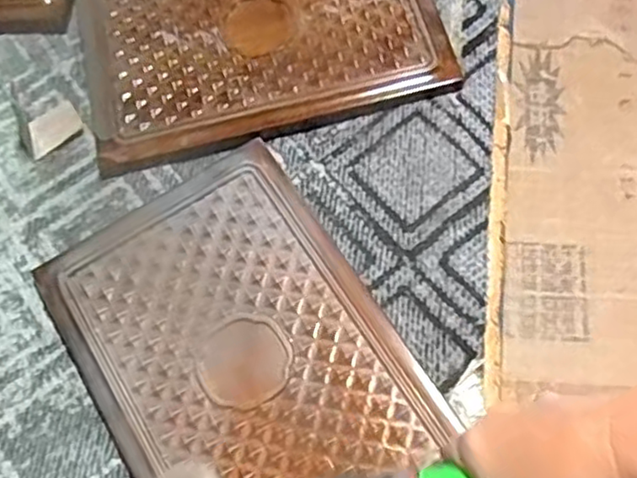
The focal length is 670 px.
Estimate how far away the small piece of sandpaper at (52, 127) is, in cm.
57.6
